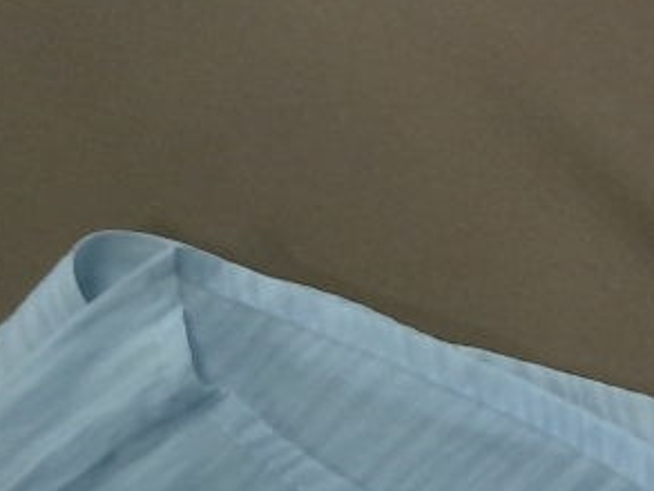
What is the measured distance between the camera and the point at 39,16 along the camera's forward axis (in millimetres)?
213

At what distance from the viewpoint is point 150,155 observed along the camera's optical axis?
0.213 meters

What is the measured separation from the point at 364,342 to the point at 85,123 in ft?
0.242

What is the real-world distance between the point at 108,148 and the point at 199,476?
70 millimetres

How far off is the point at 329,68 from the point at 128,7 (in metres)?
0.044

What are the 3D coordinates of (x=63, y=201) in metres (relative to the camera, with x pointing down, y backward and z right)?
(-0.009, -0.216, -0.056)

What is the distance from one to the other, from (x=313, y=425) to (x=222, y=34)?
8.1cm

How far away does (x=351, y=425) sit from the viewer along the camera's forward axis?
0.208m

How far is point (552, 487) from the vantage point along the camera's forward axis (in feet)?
0.667

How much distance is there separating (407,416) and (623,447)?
0.134 feet

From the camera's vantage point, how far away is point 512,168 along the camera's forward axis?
20.4 cm

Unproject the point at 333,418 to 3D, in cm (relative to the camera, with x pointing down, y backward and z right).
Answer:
(3.4, -20.9, 0.1)

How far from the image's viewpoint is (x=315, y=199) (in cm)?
20.9

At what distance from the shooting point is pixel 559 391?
20.3cm

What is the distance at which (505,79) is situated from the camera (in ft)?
0.669

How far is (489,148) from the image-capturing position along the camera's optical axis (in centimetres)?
20.4

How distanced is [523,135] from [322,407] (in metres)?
0.067

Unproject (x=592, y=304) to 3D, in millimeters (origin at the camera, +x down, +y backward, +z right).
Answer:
(11, -202, 51)
